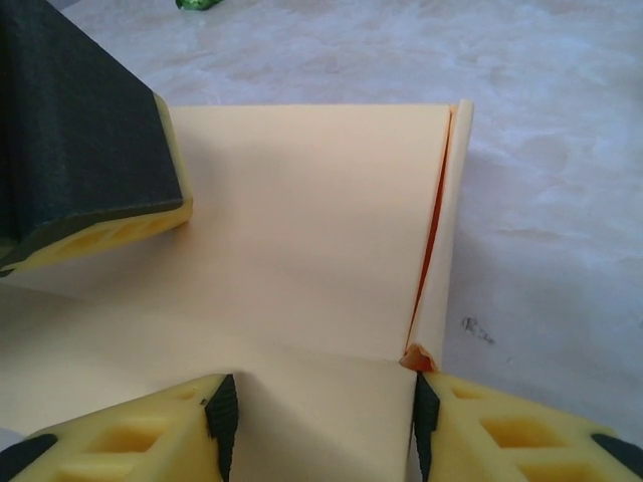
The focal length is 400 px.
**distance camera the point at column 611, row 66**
21 cm.

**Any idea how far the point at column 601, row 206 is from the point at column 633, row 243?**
2 cm.

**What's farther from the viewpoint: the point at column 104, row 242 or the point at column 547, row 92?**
The point at column 547, row 92.

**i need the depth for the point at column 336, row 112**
15 cm.

